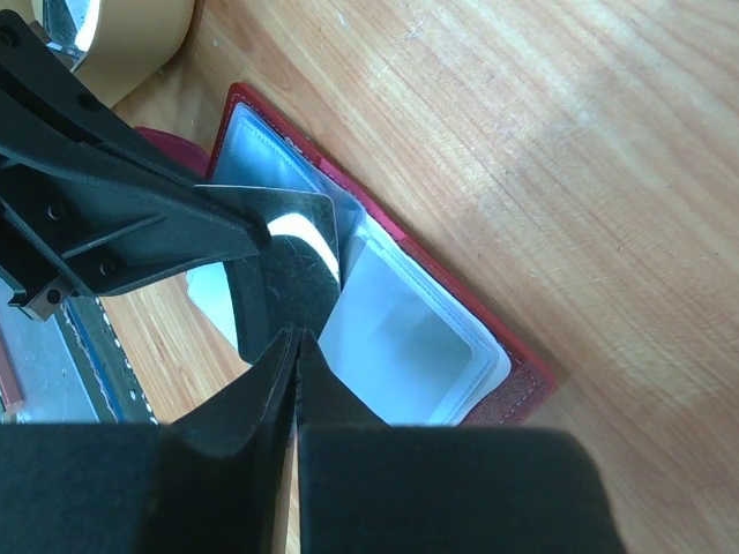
The z-distance from the camera to pixel (263, 427) is 7.5 centimeters.
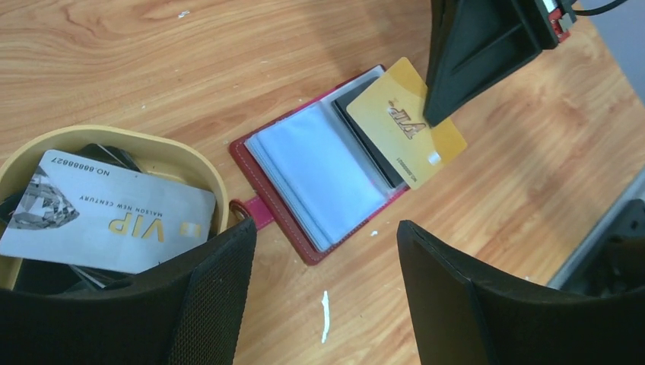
The z-distance from the camera to pixel (497, 106) is 34.7 centimeters.
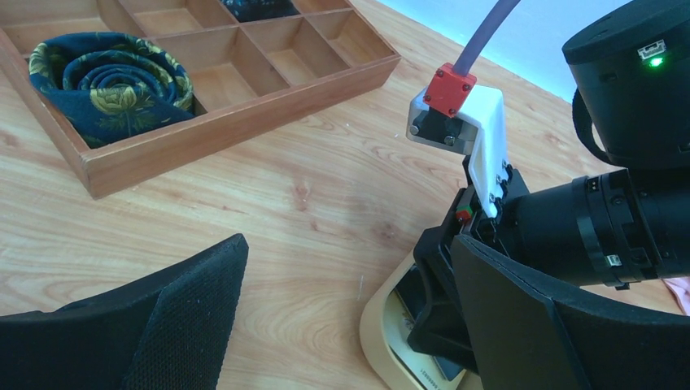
The z-distance from the camera to pixel (548, 283) is 9.1 centimeters.
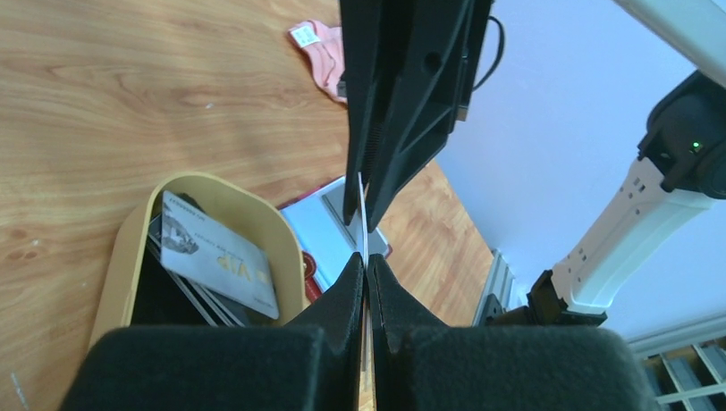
The z-distance from the camera to pixel (349, 209) is 19.0 centimeters.
